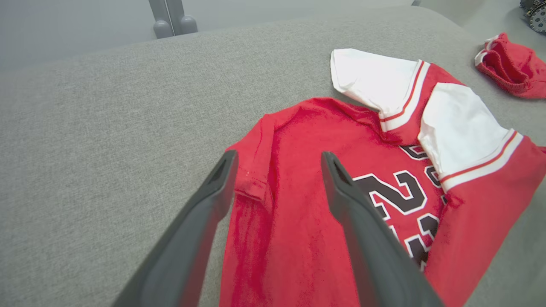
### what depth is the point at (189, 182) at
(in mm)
Close to 180 mm.

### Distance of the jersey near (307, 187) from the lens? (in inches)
The jersey near (307, 187) sits about 7.4 in away.

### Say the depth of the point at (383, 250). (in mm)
Its depth is about 61 mm.

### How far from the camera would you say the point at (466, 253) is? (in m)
The camera is 0.174 m from the point at (466, 253).

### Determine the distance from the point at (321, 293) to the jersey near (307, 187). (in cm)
Looks like 8.1 cm.

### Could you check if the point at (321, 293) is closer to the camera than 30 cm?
yes

